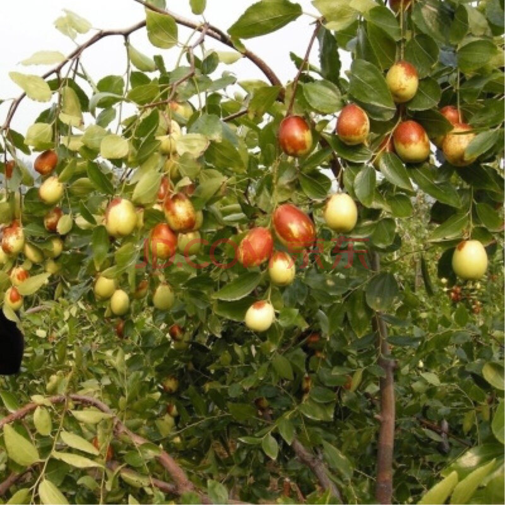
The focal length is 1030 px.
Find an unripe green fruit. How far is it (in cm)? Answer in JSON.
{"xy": [120, 218], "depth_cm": 90.7}
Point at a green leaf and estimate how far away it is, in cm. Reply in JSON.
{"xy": [371, 90], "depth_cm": 81.7}
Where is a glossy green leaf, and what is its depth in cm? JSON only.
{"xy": [19, 447], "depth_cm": 89.5}
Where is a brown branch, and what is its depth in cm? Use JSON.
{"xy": [302, 66], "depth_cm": 86.5}
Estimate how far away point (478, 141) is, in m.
0.817
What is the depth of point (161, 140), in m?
0.895
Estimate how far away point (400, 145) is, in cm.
83.9
